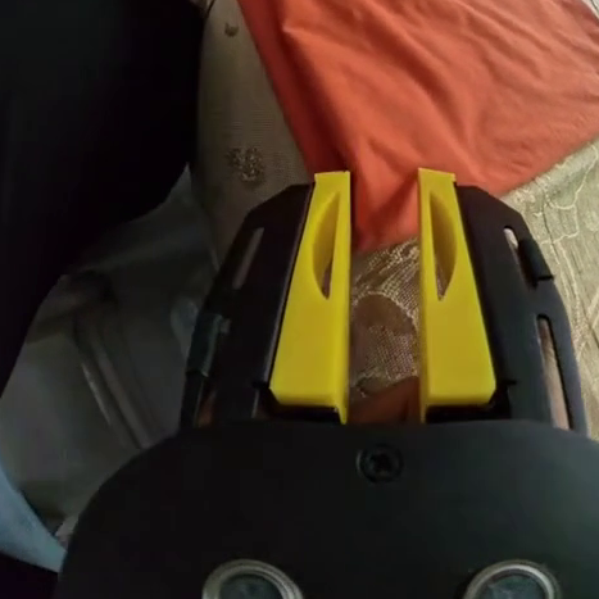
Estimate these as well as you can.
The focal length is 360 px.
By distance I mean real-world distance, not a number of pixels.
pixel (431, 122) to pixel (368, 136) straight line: 6.0cm
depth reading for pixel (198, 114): 31.8cm
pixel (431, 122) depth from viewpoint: 22.7cm
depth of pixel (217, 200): 32.1cm
